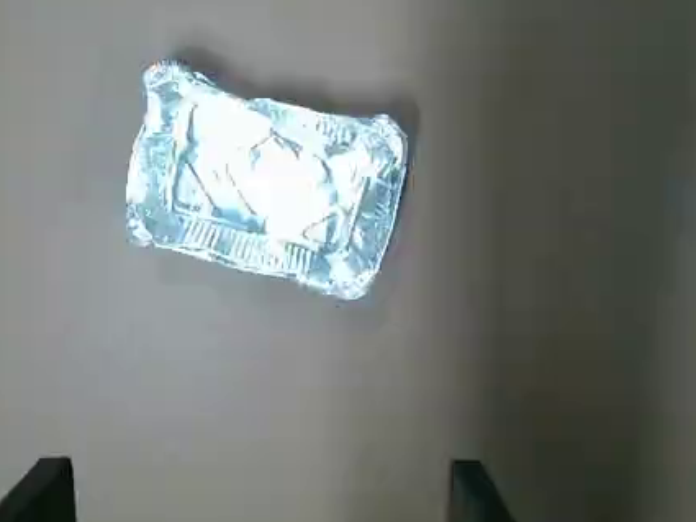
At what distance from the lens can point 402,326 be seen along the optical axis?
0.604 meters

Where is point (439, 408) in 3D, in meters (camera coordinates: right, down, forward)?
(0.088, 0.144, 0.628)

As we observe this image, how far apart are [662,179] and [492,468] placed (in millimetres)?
317

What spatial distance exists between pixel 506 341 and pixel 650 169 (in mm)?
198

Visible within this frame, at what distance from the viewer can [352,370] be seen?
614mm

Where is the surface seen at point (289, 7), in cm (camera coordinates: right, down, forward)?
(-5.0, -21.2, 52.7)

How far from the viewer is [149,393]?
0.610 meters

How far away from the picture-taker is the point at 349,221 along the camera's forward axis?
21.95 inches

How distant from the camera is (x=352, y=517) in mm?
656

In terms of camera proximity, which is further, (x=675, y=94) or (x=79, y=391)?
(x=79, y=391)

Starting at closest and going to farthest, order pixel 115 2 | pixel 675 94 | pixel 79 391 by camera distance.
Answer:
pixel 115 2 → pixel 675 94 → pixel 79 391

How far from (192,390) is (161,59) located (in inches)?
12.18

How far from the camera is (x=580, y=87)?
55.6 cm

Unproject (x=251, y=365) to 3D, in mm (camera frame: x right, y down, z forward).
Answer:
(-94, 101, 608)

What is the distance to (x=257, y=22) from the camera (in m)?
0.529

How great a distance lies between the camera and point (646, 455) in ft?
2.128

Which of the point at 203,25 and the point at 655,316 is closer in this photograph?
the point at 203,25

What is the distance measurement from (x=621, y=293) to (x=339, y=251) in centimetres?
26.6

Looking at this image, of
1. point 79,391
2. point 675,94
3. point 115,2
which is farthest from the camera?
point 79,391

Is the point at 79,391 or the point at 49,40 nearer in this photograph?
the point at 49,40

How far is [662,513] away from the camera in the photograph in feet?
2.187

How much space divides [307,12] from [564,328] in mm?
368

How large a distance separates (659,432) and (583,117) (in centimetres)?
32.0
